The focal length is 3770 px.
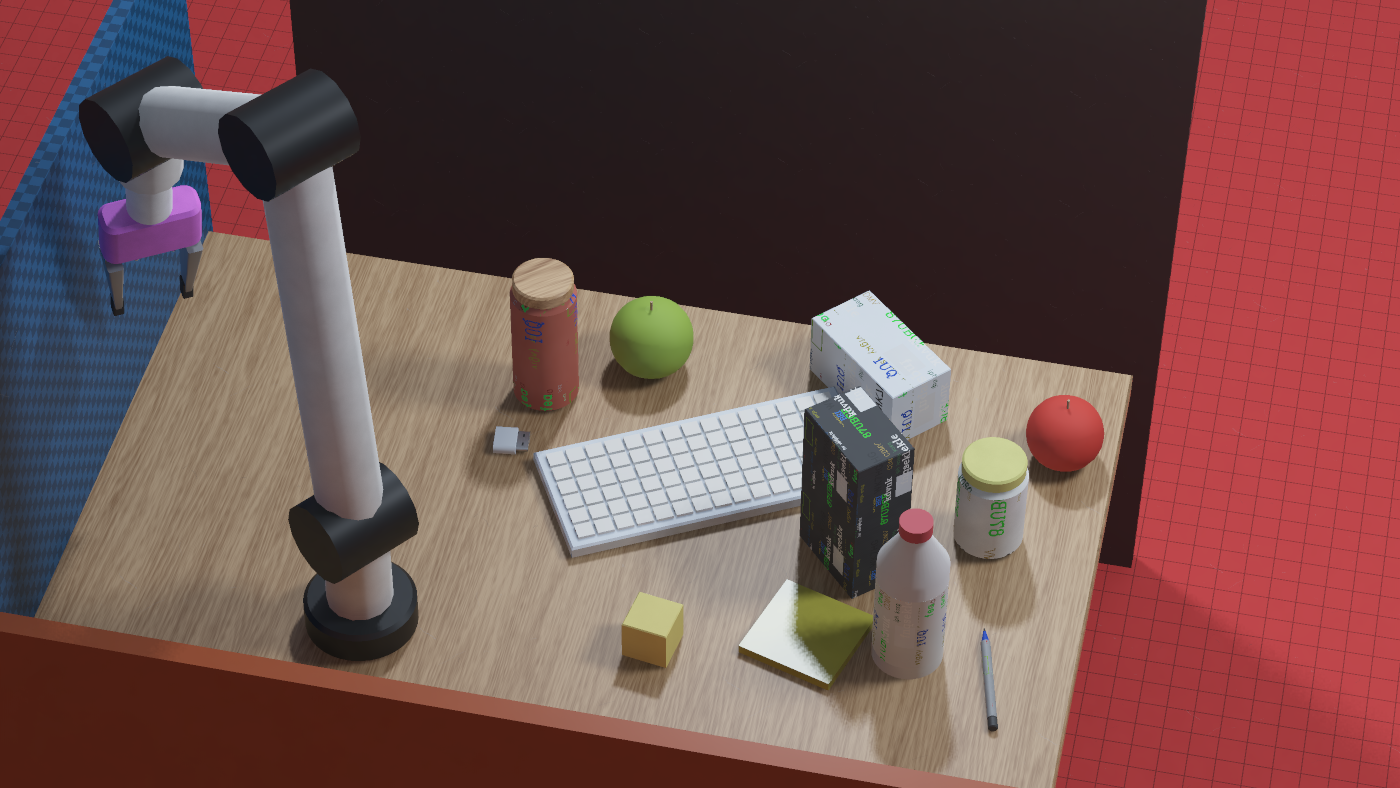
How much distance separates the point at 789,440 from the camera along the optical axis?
3.57 metres

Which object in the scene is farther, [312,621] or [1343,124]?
[1343,124]

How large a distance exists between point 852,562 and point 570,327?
362mm

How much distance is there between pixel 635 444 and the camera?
3558mm

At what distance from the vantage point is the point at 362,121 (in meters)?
4.12

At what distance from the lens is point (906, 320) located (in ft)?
13.65

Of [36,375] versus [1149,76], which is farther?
[1149,76]

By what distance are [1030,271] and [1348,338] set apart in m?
0.72

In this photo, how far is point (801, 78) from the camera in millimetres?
3945

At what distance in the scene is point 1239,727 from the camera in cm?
419.8

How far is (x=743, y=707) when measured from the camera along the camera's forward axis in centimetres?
335.5

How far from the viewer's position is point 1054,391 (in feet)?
11.93

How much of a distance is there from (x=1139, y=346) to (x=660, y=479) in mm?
789

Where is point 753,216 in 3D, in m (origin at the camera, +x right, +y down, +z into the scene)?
(0.058, -0.193, 4.099)

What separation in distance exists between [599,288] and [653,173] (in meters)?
0.20

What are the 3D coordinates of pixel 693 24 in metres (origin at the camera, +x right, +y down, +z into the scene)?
(-0.007, -0.385, 3.925)

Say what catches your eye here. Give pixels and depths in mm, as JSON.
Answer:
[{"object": "jar", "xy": [544, 334], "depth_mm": 3531}, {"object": "pen", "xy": [989, 683], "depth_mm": 3365}]
